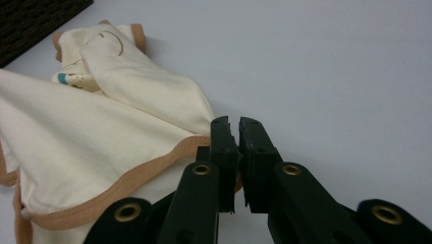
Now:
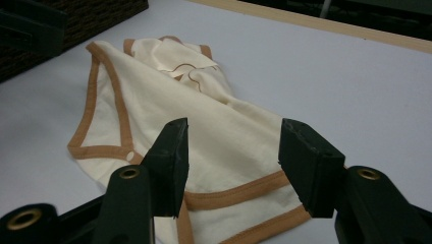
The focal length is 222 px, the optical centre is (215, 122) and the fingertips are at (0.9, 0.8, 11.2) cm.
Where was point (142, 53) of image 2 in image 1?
[69, 44]
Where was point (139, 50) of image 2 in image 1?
[66, 41]
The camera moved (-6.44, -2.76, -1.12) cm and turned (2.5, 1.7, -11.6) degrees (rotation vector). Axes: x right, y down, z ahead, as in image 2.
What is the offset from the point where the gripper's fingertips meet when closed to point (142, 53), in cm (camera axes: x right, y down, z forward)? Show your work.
Same point in image 1: (69, 44)
Lens distortion: small
Corrected for the turn = (69, 44) rotated by (-2.5, -1.7, 11.6) degrees = (80, 25)
Shift in x = 80 − 142 = -62 px
Pixels from centre = 80 − 215 = -135 px
Depth = (focal length × move right − pixels from centre × move ahead) / shift = (222 × (-6.44) − (-135) × (-1.12)) / (-62) = (-1429.68 − 151.2) / (-62) = -1580.88 / (-62) = 25.5 cm
Right of the camera = (x − centre x) × depth / focal length = (142 − 215) × 25.5 / 222 = -8.4 cm
Down from the camera = (y − centre y) × depth / focal length = (53 − 122) × 25.5 / 222 = -7.9 cm
Offset = (right, down, depth) − fingertips = (-8.4, -7.9, 25.5) − (0.9, 0.8, 11.2) = (-9.3, -8.7, 14.3) cm
If I closed now, would that point be between the fingertips? no
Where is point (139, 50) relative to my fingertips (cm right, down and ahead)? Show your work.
Same point in image 1: (66, 41)
Lens distortion: small
Corrected for the turn = (66, 41) rotated by (-2.5, -1.7, 11.6) degrees = (78, 22)
Shift in x = 78 − 139 = -61 px
Pixels from centre = 78 − 215 = -137 px
Depth = (focal length × move right − pixels from centre × move ahead) / shift = (222 × (-6.44) − (-137) × (-1.12)) / (-61) = (-1429.68 − 153.44) / (-61) = -1583.12 / (-61) = 26.0 cm
Right of the camera = (x − centre x) × depth / focal length = (139 − 215) × 26.0 / 222 = -8.9 cm
Down from the camera = (y − centre y) × depth / focal length = (50 − 122) × 26.0 / 222 = -8.4 cm
Offset = (right, down, depth) − fingertips = (-8.9, -8.4, 26.0) − (0.9, 0.8, 11.2) = (-9.8, -9.2, 14.8) cm
If I closed now, would that point be between the fingertips? no
